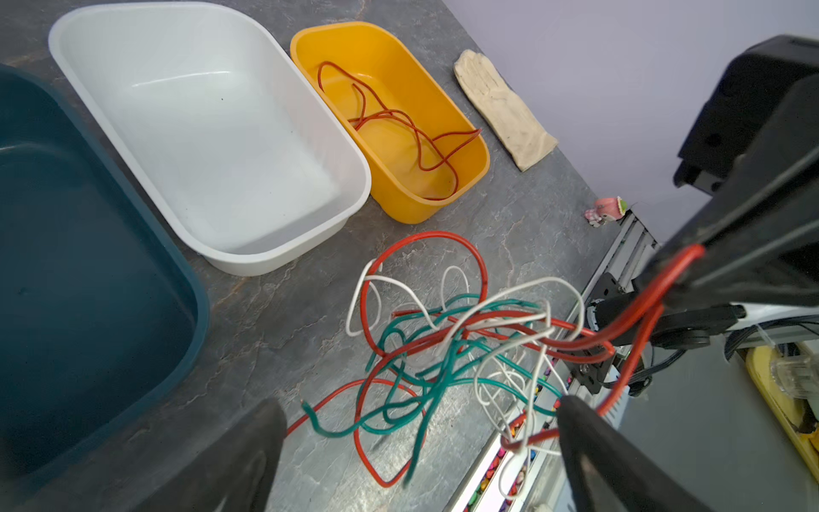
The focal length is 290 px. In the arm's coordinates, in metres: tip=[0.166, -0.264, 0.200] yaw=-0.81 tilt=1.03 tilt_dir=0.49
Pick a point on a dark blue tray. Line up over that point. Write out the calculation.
Dark blue tray: pixel (103, 299)
Where the gripper would land: (320, 422)
Gap right in the image ≈ -0.167 m
Gap up in the image ≈ 0.074 m
Image right, in the arm's axes = (cos(yaw), sin(yaw)) = (cos(-0.81), sin(-0.81)) = (0.689, -0.724)
Image up, in the arm's axes = (-sin(yaw), cos(yaw)) = (0.724, 0.689)
Move = gap right · image right + gap up · image up = -0.167 · (0.689, -0.724) + 0.074 · (0.724, 0.689) = (-0.061, 0.172) m
Goal = tip + move = (0.166, -0.264) + (-0.061, 0.172) = (0.105, -0.092) m
Length of the move = √((-0.061)² + 0.172²) = 0.182 m
Lined up to begin with (within 0.02 m)? 0.182 ≥ 0.02, so no
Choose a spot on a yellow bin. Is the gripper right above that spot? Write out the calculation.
Yellow bin: pixel (356, 45)
Where the gripper would land: (320, 422)
Gap right in the image ≈ -0.024 m (as if seen from straight overhead; perspective puts the point's pixel right of the landing spot)
Gap up in the image ≈ 0.407 m
Image right, in the arm's axes = (cos(yaw), sin(yaw)) = (cos(-0.81), sin(-0.81)) = (0.689, -0.724)
Image up, in the arm's axes = (-sin(yaw), cos(yaw)) = (0.724, 0.689)
Move = gap right · image right + gap up · image up = -0.024 · (0.689, -0.724) + 0.407 · (0.724, 0.689) = (0.278, 0.298) m
Goal = tip + move = (0.166, -0.264) + (0.278, 0.298) = (0.444, 0.034) m
Length of the move = √(0.278² + 0.298²) = 0.408 m
Lined up (within 0.02 m)? 0.408 ≥ 0.02, so no
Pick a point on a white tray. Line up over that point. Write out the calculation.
White tray: pixel (240, 153)
Where the gripper would land: (320, 422)
Gap right in the image ≈ -0.117 m
Gap up in the image ≈ 0.229 m
Image right, in the arm's axes = (cos(yaw), sin(yaw)) = (cos(-0.81), sin(-0.81)) = (0.689, -0.724)
Image up, in the arm's axes = (-sin(yaw), cos(yaw)) = (0.724, 0.689)
Move = gap right · image right + gap up · image up = -0.117 · (0.689, -0.724) + 0.229 · (0.724, 0.689) = (0.085, 0.242) m
Goal = tip + move = (0.166, -0.264) + (0.085, 0.242) = (0.251, -0.022) m
Length of the move = √(0.085² + 0.242²) = 0.256 m
Lined up to begin with (within 0.02 m)? 0.256 ≥ 0.02, so no
